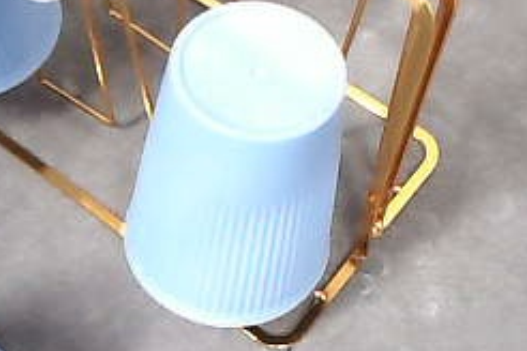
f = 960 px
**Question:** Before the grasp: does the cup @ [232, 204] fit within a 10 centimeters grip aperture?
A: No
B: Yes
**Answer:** B: Yes

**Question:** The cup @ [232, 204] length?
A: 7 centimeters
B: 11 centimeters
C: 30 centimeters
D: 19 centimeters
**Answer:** B: 11 centimeters

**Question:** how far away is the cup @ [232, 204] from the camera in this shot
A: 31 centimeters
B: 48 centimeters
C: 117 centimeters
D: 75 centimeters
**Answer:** A: 31 centimeters

